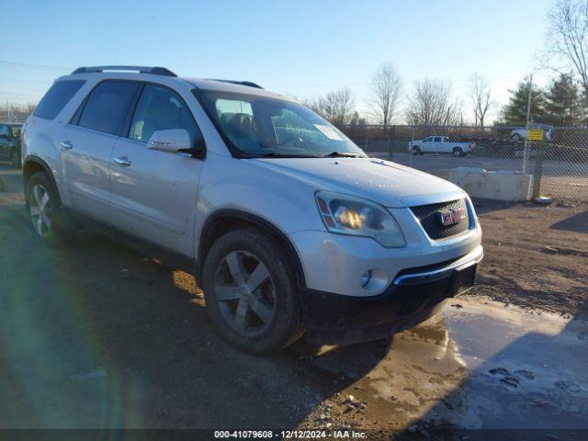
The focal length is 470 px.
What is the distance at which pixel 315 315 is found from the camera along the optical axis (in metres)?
2.78

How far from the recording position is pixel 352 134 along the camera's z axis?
76.9 ft

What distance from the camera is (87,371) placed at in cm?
296

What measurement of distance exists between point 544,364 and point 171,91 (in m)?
3.61

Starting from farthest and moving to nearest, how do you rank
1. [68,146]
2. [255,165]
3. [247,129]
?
1. [68,146]
2. [247,129]
3. [255,165]

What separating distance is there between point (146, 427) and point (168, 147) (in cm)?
190

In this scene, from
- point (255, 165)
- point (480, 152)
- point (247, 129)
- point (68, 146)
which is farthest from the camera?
point (480, 152)

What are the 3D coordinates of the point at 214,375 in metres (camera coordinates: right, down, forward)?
(-0.51, 1.00, 3.00)

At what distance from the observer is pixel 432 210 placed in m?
3.07

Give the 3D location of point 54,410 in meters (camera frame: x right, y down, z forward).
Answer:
(-1.32, 1.04, 2.56)

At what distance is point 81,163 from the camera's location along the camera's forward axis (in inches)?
181

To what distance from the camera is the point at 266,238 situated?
3006 millimetres

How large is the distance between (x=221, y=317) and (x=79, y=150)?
8.08 ft

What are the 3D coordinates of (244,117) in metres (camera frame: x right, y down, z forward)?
(-0.41, -0.86, 3.88)

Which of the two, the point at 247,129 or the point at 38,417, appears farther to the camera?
the point at 247,129

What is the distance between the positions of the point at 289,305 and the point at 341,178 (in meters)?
0.88

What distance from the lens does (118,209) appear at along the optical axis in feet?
13.7

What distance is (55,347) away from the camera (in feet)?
10.6

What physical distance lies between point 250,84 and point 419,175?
2177 millimetres

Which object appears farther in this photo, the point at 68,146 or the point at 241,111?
the point at 68,146

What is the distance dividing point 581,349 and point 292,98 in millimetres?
3392

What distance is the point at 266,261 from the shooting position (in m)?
2.97
